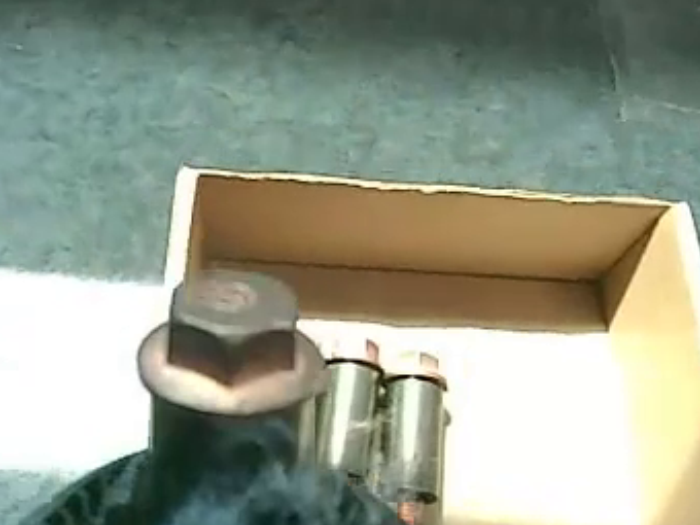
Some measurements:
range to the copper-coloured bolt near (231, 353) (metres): 0.09
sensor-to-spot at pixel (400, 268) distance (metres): 0.31
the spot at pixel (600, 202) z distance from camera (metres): 0.28
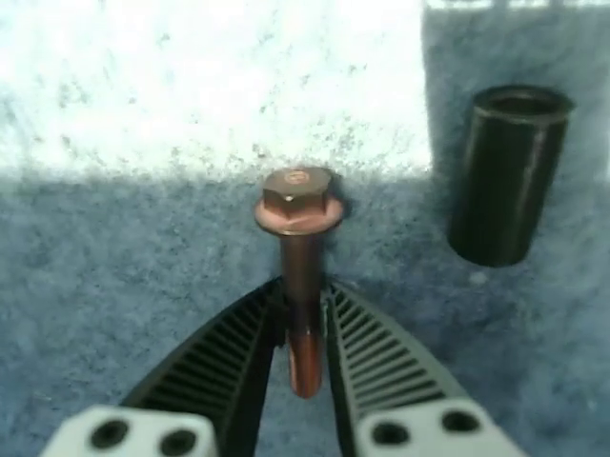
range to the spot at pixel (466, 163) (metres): 0.09
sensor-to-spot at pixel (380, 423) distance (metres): 0.07
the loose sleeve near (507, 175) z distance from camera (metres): 0.08
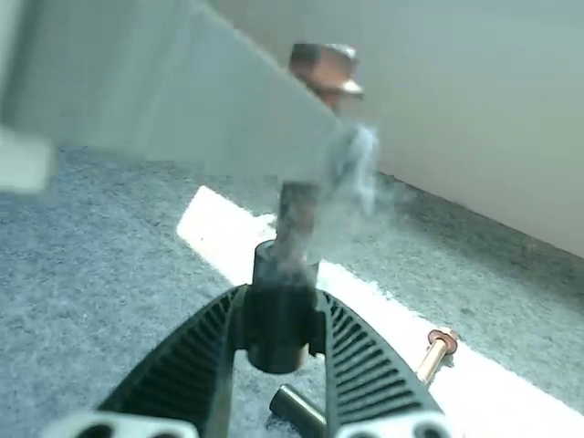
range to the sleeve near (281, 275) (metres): 0.11
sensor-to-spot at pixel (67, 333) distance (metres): 0.26
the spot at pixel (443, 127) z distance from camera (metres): 0.47
